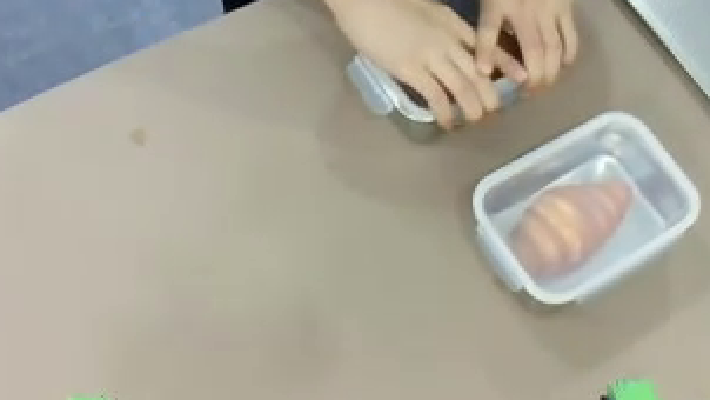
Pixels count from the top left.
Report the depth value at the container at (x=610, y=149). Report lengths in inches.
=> About 31.5 in.
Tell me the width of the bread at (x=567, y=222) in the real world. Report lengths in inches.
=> About 2.9 in.
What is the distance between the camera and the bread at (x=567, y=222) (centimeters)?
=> About 74.3 cm.
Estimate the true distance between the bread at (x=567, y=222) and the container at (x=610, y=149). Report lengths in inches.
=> About 4.1 in.
